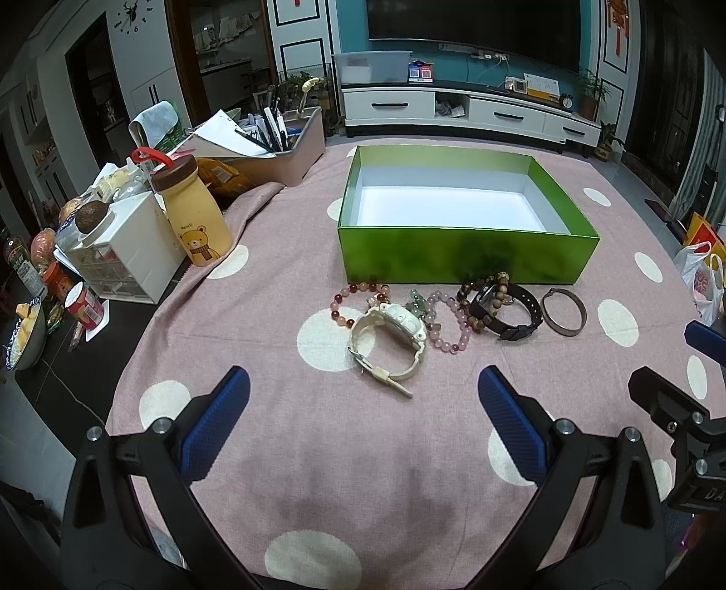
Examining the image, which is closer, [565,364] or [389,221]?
[565,364]

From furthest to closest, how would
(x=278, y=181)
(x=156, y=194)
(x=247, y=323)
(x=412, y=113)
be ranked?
(x=412, y=113) > (x=278, y=181) > (x=156, y=194) > (x=247, y=323)

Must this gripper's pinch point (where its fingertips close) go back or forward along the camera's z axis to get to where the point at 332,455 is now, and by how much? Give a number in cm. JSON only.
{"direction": "forward", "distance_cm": 5.3}

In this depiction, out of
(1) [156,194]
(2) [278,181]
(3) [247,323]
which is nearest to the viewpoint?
(3) [247,323]

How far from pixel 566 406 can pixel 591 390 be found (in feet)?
0.123

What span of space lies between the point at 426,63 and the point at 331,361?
6.655ft

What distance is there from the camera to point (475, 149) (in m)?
0.352

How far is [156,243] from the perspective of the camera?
291 millimetres

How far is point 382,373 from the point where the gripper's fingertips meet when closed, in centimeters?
8.8

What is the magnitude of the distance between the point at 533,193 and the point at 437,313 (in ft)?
0.898

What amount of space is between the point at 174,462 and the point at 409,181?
1.415 ft

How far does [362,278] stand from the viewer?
286 millimetres

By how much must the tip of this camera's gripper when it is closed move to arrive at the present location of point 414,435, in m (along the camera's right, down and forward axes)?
(0.040, 0.078, 0.059)

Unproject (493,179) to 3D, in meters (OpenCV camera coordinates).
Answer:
(0.208, -0.171, 0.385)

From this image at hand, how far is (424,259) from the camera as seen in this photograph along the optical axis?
258 millimetres

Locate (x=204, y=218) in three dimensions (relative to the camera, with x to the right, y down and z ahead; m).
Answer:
(-0.197, -0.086, 0.300)

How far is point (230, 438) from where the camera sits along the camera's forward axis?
19.1 cm

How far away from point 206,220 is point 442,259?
0.281 m

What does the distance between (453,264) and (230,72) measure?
145.86 inches

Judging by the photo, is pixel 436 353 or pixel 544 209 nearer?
pixel 436 353

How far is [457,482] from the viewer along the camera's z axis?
0.160 m

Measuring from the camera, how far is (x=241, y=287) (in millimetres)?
303

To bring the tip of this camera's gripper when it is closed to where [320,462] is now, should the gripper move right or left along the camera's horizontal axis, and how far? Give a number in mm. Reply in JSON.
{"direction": "left", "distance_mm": 32}

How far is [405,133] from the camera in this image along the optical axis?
1722mm

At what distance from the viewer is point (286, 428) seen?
0.199 m

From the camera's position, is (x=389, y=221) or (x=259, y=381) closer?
(x=259, y=381)

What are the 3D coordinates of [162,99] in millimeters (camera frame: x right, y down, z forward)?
(-1855, -1742, 1613)
